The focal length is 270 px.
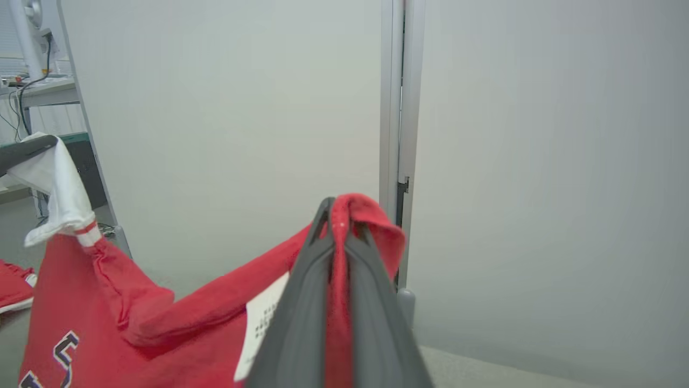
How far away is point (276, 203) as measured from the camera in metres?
0.659

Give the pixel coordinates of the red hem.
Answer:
(366,215)

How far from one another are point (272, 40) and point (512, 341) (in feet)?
2.693

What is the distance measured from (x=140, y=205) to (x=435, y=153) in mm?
951

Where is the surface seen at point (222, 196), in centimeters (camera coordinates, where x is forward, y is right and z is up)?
(72.0, -33.1, -1.8)

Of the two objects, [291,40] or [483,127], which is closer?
[483,127]

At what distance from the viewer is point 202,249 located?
2.696 ft

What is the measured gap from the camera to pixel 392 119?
0.504 m

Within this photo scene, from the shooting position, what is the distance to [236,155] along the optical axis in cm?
65.8

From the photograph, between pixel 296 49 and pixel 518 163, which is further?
pixel 296 49

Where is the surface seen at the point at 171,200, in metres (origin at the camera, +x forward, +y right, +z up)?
(0.801, -0.528, -0.030)

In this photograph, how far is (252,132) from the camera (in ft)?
2.036

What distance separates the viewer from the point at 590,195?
0.422 meters

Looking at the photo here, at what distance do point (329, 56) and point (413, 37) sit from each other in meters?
0.160

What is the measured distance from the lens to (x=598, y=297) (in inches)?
18.19

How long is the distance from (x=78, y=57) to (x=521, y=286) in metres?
1.345

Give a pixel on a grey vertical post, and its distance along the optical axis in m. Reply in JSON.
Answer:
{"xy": [395, 107], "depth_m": 0.495}

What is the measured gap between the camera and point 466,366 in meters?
0.288

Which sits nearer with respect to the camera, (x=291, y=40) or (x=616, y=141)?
(x=616, y=141)
